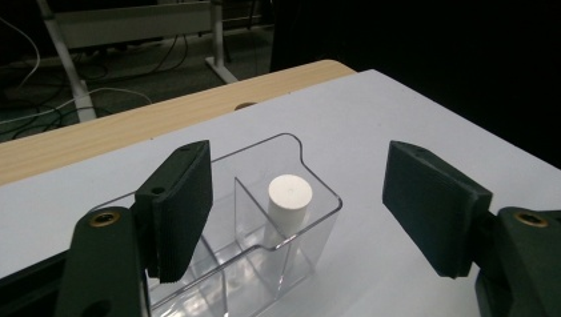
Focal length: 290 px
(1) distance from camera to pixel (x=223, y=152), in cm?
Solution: 32.5 centimeters.
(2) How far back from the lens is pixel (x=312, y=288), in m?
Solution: 0.225 meters.
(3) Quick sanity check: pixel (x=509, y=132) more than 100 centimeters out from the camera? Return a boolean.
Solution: False
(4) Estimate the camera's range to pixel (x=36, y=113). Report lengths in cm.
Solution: 130.1 centimeters.
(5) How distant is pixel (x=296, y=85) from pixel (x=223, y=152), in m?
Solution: 0.221 meters.
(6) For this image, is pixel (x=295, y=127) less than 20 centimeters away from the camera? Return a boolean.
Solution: False
